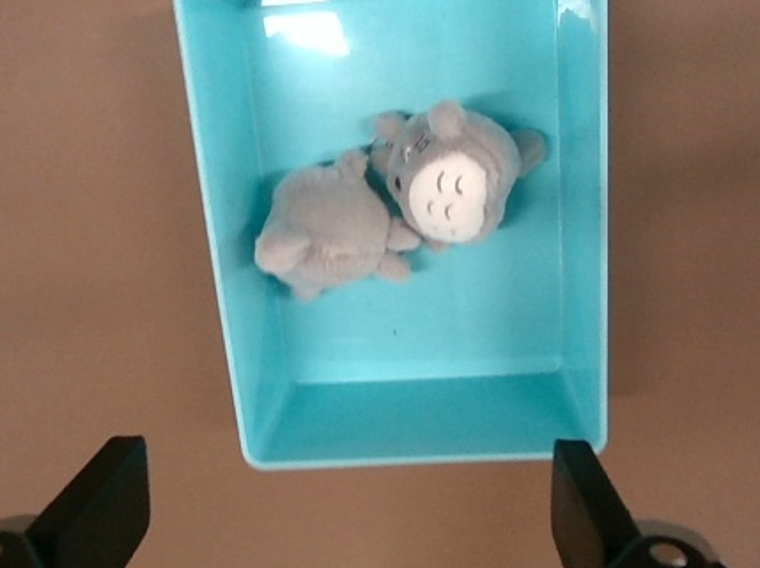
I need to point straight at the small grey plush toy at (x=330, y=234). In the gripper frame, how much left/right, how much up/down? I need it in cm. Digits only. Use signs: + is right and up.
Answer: -3.1, 2.8
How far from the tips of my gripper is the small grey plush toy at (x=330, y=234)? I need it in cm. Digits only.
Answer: 28.9
